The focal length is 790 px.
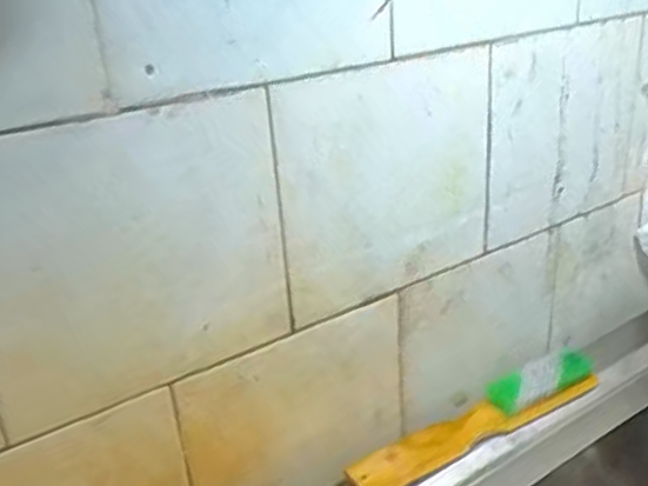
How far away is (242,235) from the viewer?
0.441m

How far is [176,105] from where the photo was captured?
393 mm

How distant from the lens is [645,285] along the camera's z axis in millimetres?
678

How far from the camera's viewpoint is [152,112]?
389 mm

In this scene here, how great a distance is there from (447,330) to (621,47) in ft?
0.793

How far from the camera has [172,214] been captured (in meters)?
0.414

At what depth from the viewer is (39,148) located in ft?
1.202

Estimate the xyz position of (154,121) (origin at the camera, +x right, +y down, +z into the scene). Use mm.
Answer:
(-74, -55, 392)

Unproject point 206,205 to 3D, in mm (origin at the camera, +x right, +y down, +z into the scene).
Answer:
(-56, -19, 422)

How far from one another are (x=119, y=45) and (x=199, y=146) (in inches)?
2.40

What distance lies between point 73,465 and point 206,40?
226 millimetres

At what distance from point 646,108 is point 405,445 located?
0.316 metres

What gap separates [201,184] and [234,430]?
15.9 centimetres

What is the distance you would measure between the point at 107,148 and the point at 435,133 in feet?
0.619

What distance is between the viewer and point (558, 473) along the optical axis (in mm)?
537

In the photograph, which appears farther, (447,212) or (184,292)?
(447,212)

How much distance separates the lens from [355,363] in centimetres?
52.1

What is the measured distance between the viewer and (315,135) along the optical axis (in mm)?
439

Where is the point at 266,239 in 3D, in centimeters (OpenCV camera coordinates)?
(-2.9, -0.2, 45.0)
